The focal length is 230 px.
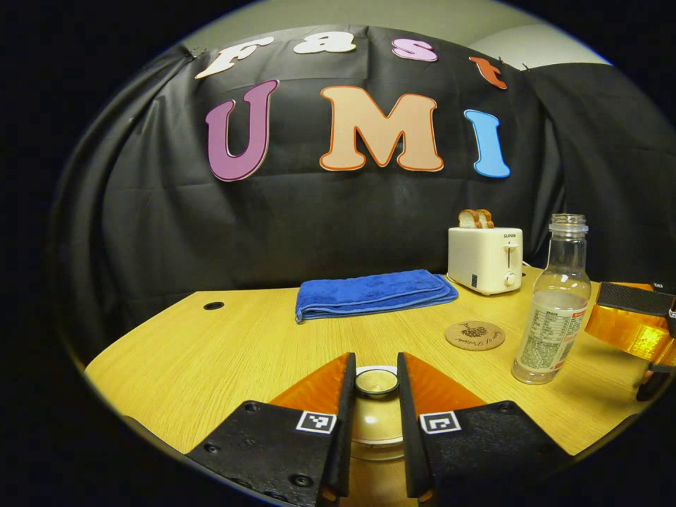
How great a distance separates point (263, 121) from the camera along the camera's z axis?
42.0 cm

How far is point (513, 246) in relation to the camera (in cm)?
34.0

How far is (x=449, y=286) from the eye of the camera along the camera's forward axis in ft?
1.487

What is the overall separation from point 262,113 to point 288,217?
31.2cm

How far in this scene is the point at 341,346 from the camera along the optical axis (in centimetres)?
28.6

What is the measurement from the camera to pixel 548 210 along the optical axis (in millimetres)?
456

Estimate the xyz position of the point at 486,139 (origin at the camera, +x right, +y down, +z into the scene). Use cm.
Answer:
(43.6, -41.0, 50.0)

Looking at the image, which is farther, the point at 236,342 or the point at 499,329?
the point at 236,342

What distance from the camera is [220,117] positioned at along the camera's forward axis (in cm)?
46.1

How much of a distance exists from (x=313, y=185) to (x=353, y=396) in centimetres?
52.7

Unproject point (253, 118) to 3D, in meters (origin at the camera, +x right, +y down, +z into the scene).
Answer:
(-0.221, -0.362, 0.423)

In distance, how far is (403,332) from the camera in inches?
12.07

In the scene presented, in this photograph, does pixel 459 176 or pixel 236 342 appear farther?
pixel 459 176

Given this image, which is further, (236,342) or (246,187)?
(246,187)

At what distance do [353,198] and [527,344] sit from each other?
19.93 inches

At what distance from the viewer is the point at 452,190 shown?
54.5 centimetres

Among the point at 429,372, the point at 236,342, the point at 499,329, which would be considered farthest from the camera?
the point at 236,342

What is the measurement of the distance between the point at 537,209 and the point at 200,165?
102.8cm

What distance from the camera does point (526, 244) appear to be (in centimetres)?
53.8

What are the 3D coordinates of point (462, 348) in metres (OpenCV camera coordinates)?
(0.149, 0.136, 0.224)

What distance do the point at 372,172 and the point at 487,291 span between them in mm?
423

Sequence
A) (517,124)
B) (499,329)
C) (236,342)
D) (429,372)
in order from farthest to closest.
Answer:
(517,124), (236,342), (499,329), (429,372)

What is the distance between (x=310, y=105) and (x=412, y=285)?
1.921 ft
